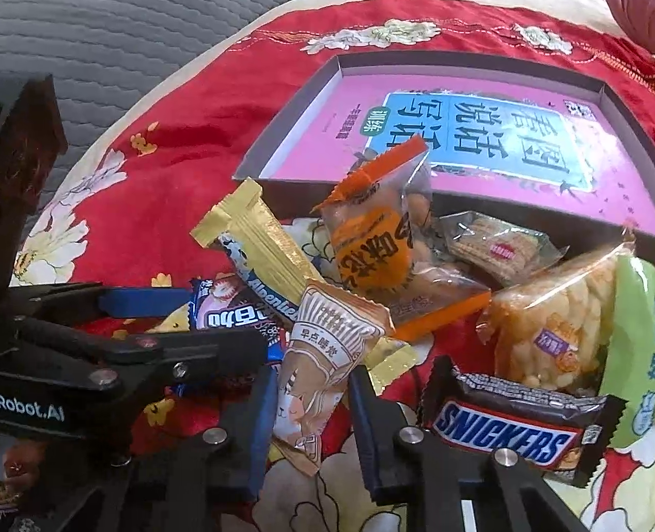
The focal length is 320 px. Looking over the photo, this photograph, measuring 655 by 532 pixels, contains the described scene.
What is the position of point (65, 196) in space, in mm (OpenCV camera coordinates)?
(-320, -96, 287)

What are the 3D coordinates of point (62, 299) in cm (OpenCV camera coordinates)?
(-12.9, 1.3, 11.4)

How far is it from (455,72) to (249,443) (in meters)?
0.350

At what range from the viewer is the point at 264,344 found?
4.58 inches

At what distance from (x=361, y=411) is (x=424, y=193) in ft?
0.311

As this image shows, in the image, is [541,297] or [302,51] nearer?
[541,297]

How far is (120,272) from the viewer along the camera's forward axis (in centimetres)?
20.8

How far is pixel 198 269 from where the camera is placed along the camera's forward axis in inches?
7.18

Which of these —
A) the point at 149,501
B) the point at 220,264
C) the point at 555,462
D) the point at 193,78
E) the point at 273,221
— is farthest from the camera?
the point at 193,78

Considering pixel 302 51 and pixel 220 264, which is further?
pixel 302 51

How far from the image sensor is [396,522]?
0.089 m

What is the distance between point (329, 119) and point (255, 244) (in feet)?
0.589

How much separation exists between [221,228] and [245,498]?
0.349 ft

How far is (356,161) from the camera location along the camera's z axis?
21.6 cm

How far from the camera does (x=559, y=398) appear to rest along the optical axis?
0.086 meters

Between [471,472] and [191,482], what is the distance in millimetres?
69

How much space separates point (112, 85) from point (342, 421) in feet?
2.347

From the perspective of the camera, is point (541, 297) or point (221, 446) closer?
point (221, 446)

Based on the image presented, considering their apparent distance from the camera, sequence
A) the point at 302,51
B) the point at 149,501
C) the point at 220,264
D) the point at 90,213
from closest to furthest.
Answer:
the point at 149,501 → the point at 220,264 → the point at 90,213 → the point at 302,51

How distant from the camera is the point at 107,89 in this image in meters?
0.456

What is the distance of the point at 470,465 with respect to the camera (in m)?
0.064

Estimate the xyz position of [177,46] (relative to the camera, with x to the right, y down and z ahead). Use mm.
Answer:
(-348, -541, 568)

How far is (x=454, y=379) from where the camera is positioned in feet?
0.343
